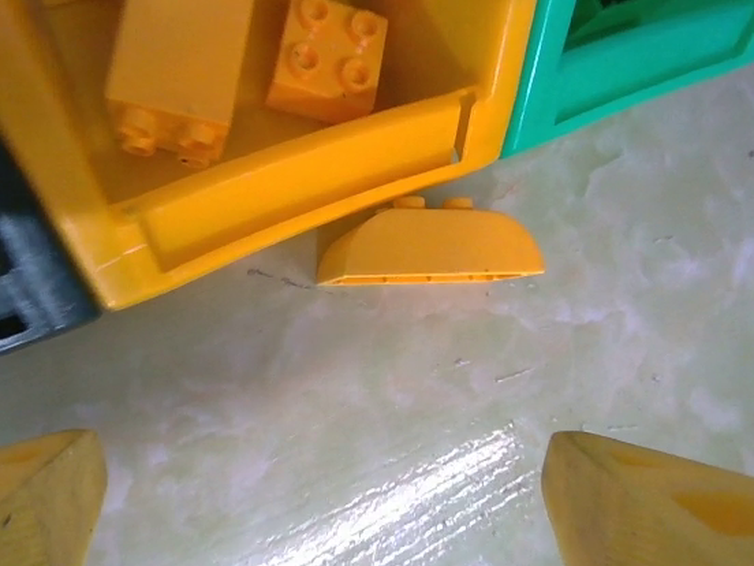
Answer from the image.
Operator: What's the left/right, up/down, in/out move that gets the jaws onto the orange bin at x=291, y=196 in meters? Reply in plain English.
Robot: You'd move 0.009m left, 0.020m up and 0.057m forward.
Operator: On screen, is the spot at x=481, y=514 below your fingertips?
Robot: Yes.
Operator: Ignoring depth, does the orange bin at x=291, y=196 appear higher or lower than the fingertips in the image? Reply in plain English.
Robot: The orange bin at x=291, y=196 is higher in the image.
